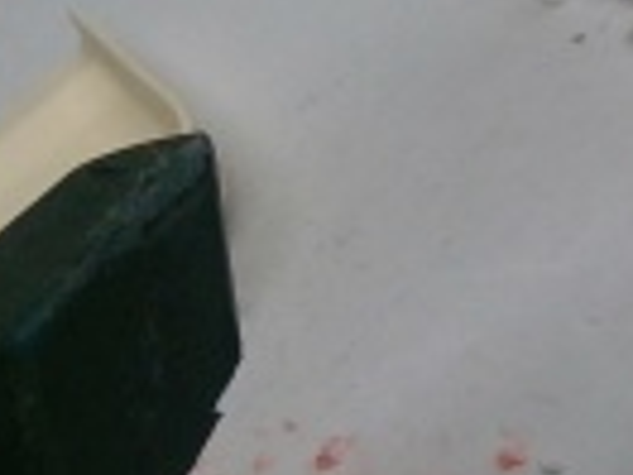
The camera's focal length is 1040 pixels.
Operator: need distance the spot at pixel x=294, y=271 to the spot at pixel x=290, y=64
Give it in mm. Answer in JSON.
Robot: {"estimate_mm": 64}
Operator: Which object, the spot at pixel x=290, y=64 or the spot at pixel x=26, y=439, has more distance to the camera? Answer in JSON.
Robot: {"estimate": "spot at pixel x=290, y=64"}
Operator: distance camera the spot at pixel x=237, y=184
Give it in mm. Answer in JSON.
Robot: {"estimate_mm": 233}
